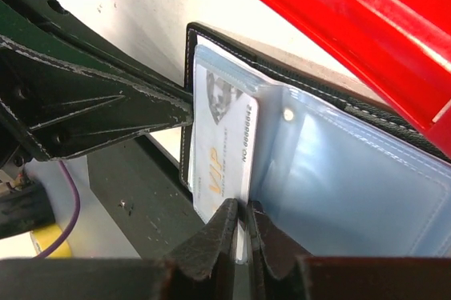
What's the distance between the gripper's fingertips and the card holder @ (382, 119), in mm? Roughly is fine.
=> roughly 74 millimeters
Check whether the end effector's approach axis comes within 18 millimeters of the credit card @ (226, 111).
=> no
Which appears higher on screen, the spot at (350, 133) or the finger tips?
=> the spot at (350, 133)
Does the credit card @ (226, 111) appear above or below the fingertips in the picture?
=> above
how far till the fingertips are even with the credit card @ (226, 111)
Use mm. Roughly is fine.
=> roughly 30 millimeters
